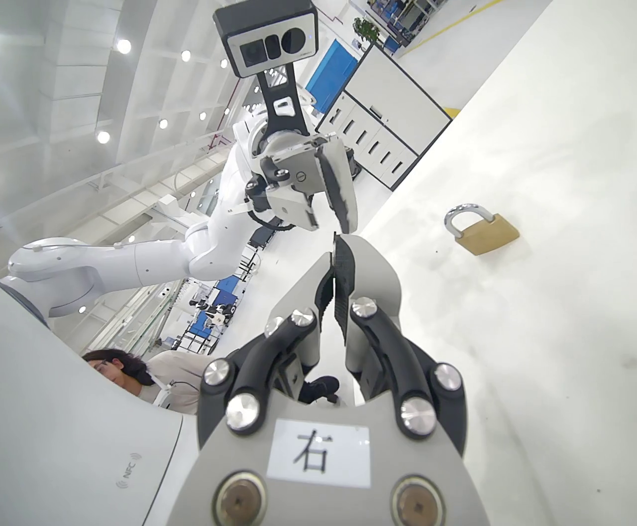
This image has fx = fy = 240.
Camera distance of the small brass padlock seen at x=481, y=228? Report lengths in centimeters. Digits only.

20.7

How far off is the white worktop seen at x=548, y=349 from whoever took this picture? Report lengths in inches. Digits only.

5.6

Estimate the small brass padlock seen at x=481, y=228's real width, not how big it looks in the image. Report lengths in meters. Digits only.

0.042

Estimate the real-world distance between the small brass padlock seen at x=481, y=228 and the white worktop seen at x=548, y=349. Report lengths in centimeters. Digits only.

10.6

